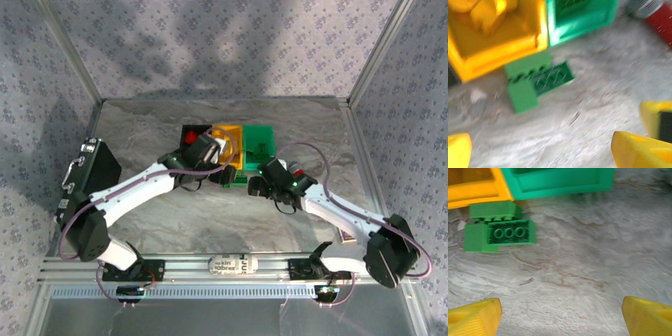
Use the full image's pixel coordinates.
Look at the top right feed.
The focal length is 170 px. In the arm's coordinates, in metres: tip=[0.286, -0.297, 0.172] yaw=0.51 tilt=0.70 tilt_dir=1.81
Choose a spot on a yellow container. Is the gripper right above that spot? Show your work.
Yellow container: pixel (481, 58)
Spot straight below the gripper: (517, 127)
Error right in the image ~ -0.049 m
Error up in the image ~ 0.082 m
Image right, in the arm's axes = (cos(yaw), sin(yaw)) = (cos(0.51), sin(0.51)) = (0.873, 0.488)
Image up, in the arm's axes = (-sin(yaw), cos(yaw)) = (-0.488, 0.873)
Move = error right * image right + error up * image up = -0.049 * (0.873, 0.488) + 0.082 * (-0.488, 0.873) = (-0.083, 0.048) m
Goal = tip + move = (0.286, -0.297) + (-0.083, 0.048) = (0.203, -0.249) m
Distance to move = sqrt((-0.083)**2 + 0.048**2) = 0.096 m
Lined up (within 0.02 m)? 0.096 >= 0.02, so no
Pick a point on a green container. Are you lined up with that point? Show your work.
Green container: pixel (587, 19)
Spot straight below the gripper: (517, 127)
Error right in the image ~ 0.092 m
Error up in the image ~ 0.150 m
Image right, in the arm's axes = (cos(yaw), sin(yaw)) = (cos(0.51), sin(0.51)) = (0.873, 0.488)
Image up, in the arm's axes = (-sin(yaw), cos(yaw)) = (-0.488, 0.873)
Move = error right * image right + error up * image up = 0.092 * (0.873, 0.488) + 0.150 * (-0.488, 0.873) = (0.007, 0.176) m
Goal = tip + move = (0.286, -0.297) + (0.007, 0.176) = (0.293, -0.121) m
Distance to move = sqrt(0.007**2 + 0.176**2) = 0.176 m
Lined up (within 0.02 m)? 0.176 >= 0.02, so no
